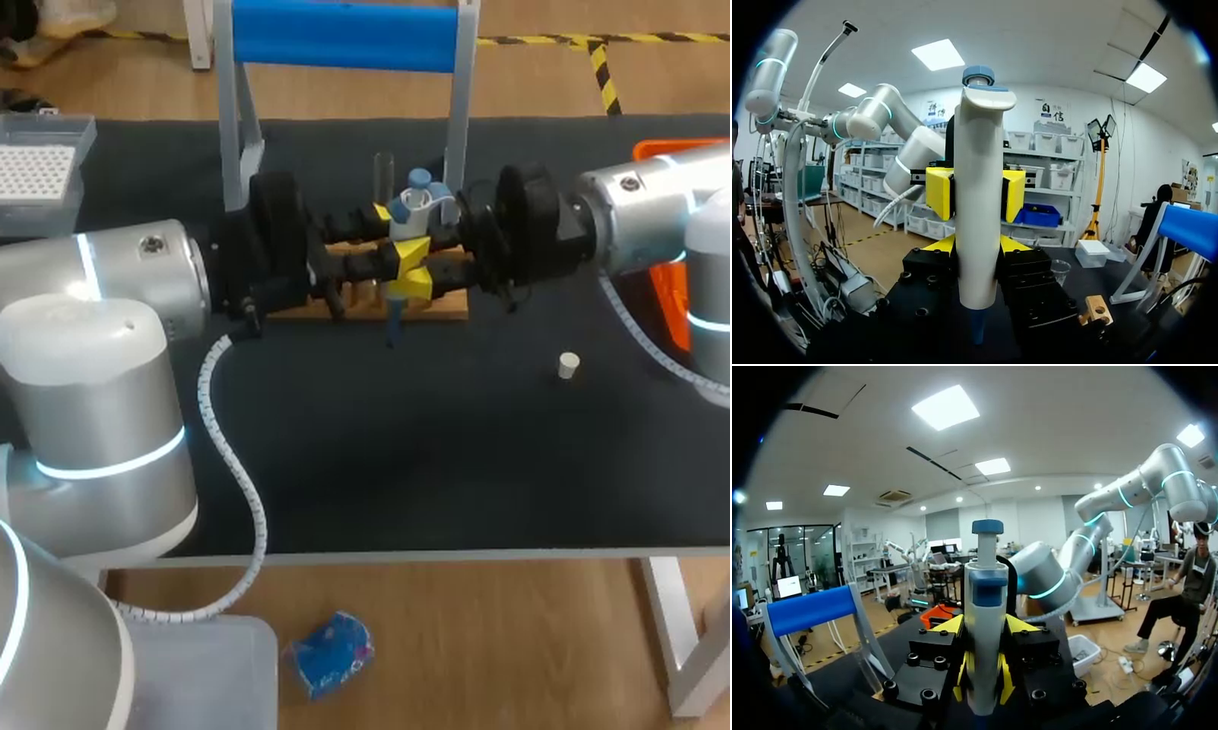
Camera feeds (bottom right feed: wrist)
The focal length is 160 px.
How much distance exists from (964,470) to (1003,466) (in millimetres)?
802

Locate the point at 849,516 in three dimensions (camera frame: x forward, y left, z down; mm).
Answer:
(3392, 3837, -1144)

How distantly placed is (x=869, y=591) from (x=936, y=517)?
3.74 meters

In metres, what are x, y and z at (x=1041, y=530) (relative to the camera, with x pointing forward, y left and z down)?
(4.973, -1.909, -0.840)

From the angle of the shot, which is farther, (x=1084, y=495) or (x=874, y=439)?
(x=1084, y=495)

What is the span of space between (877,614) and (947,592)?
147.6 cm

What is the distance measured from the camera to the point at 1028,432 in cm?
174.6

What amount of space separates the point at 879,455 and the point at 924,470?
1045 mm

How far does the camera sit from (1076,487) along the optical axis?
368.4 centimetres

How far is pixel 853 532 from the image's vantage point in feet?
11.39

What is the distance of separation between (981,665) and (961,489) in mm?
4230

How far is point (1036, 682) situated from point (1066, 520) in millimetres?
5509

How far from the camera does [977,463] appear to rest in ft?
8.73

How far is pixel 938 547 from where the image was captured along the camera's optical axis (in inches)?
234.88

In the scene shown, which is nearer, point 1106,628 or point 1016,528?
point 1106,628

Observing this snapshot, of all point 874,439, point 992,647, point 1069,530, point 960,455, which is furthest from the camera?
point 1069,530

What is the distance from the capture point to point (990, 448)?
2187mm

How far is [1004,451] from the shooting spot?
232.4 cm

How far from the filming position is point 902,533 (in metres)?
5.38

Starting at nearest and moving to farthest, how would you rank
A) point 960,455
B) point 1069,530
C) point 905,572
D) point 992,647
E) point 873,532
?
1. point 992,647
2. point 960,455
3. point 873,532
4. point 1069,530
5. point 905,572

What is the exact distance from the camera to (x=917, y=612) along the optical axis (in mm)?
1700

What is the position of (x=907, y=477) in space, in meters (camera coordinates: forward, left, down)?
(2.780, 1.543, -1.628)

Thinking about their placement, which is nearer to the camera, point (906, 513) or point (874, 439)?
point (874, 439)
